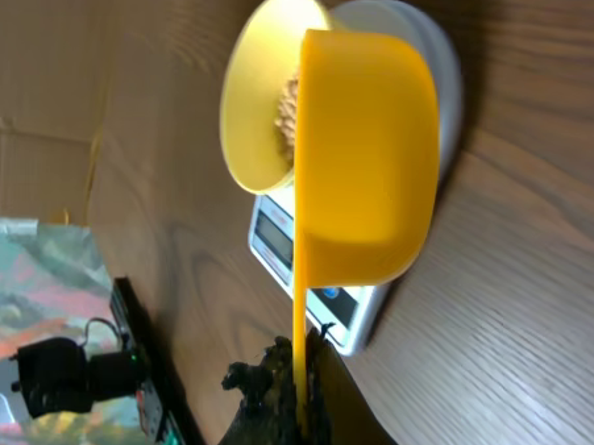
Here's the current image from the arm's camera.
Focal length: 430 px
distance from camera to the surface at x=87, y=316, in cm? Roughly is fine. 117 cm.
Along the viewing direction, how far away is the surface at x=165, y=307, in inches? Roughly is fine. 23 in.
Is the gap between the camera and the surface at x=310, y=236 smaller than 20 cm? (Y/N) Y.
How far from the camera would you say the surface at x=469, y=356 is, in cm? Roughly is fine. 24 cm.
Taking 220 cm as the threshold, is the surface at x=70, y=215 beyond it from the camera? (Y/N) N.
